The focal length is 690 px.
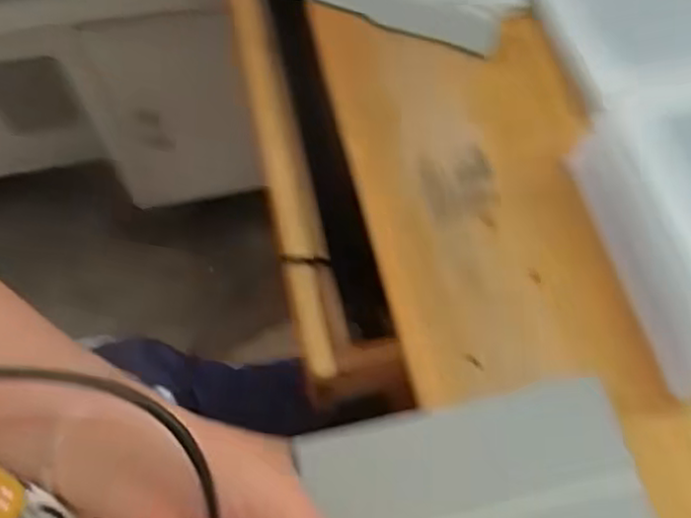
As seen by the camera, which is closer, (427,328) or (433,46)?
(427,328)

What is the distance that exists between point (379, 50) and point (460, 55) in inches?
2.12

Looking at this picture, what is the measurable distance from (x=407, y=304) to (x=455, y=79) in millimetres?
155

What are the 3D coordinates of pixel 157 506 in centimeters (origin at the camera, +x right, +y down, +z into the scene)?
(-7.9, 10.6, 31.7)

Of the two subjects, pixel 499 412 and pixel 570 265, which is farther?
pixel 570 265

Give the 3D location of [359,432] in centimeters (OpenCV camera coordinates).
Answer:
(0.9, 8.1, 33.3)

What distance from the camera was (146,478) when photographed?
0.317 m

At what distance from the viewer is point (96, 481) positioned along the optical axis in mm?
319

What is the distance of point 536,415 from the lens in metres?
0.333

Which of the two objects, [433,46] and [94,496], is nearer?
[94,496]

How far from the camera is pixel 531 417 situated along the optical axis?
0.332 meters

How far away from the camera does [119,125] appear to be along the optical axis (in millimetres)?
955

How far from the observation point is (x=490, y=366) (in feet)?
1.191

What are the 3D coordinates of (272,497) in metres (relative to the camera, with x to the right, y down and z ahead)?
(-0.030, 0.103, 0.312)

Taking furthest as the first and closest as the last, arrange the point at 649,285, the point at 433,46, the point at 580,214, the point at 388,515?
the point at 433,46 > the point at 580,214 > the point at 649,285 > the point at 388,515

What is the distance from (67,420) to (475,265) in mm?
215

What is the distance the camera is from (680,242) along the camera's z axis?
0.339 m

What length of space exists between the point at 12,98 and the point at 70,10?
38.4 centimetres

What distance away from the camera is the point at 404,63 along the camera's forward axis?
0.442m

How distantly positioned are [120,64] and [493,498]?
0.725m

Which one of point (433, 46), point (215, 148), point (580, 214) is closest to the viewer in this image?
point (580, 214)

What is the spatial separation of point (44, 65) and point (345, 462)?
87.0cm

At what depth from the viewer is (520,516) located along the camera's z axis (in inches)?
12.36
